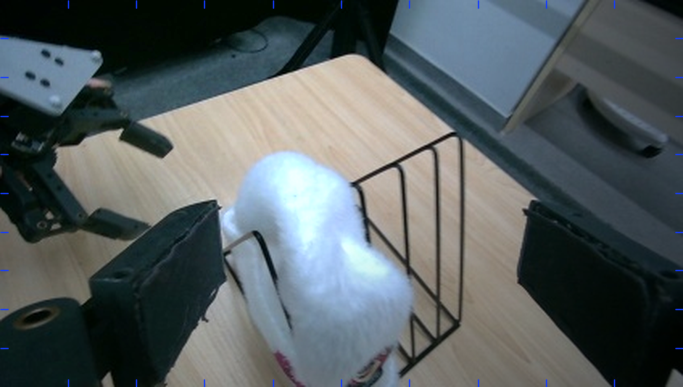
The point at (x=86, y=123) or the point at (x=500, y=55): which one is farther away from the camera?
the point at (x=500, y=55)

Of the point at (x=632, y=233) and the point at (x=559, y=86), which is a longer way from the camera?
the point at (x=559, y=86)

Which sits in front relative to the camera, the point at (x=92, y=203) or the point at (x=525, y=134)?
the point at (x=92, y=203)

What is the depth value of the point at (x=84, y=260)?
0.33 metres

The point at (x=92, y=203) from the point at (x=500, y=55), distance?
1.39 metres

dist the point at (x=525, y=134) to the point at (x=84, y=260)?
1.56 metres

